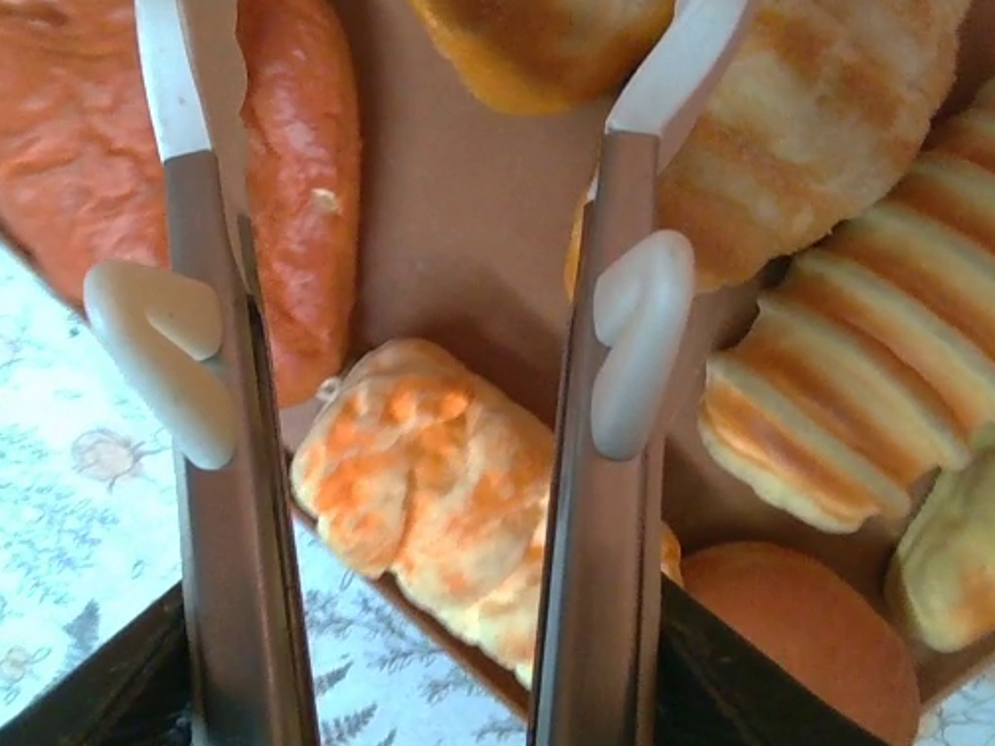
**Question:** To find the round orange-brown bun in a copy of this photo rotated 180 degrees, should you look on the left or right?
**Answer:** Left.

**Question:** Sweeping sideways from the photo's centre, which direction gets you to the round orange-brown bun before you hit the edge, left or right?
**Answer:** Right.

